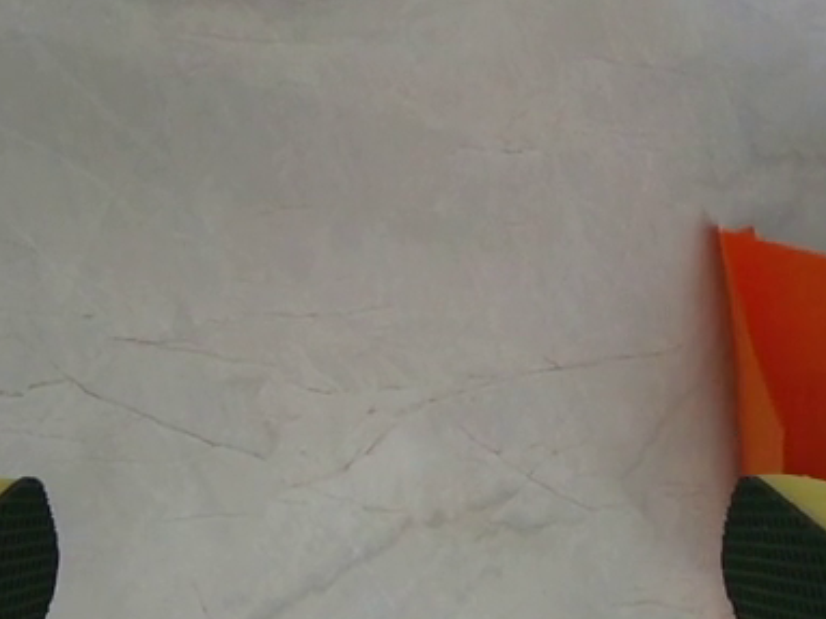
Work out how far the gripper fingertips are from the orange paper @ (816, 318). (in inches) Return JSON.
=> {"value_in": 10.6}
